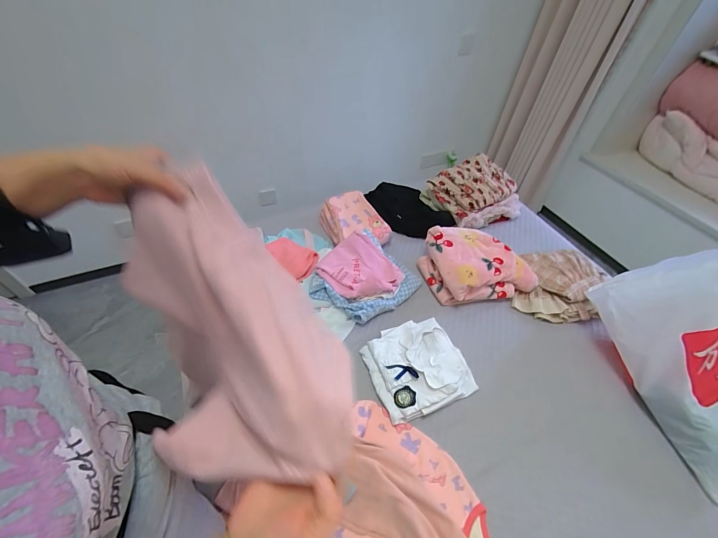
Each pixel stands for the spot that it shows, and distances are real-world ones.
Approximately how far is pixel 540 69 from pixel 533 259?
1.442m

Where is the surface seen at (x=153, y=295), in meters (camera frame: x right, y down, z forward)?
(-0.260, 0.034, 0.408)

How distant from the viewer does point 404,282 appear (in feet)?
3.461

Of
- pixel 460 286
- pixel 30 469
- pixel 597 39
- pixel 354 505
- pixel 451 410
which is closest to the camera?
pixel 30 469

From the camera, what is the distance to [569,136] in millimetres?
1853

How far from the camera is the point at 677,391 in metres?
0.754

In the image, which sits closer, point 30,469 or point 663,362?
point 30,469

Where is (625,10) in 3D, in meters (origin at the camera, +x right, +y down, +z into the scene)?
(1.243, -1.206, 1.502)

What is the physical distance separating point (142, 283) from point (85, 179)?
12.9 centimetres

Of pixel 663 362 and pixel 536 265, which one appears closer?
pixel 663 362

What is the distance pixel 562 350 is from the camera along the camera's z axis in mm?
966

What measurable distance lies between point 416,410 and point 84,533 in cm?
69.6

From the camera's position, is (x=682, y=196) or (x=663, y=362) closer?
(x=663, y=362)

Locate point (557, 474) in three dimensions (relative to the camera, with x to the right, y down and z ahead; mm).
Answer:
(463, 479, 753)

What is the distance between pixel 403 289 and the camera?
1044 mm

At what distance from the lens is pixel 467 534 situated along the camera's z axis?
25.84 inches

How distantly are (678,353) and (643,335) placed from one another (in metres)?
0.073

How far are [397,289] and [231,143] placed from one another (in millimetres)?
1157

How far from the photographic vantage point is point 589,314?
1.005 metres

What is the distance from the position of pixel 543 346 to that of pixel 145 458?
1.000 m

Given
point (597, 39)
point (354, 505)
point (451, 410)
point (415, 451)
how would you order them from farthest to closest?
point (597, 39) → point (451, 410) → point (415, 451) → point (354, 505)

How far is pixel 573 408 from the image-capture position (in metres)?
0.857

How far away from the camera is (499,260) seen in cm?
102.5
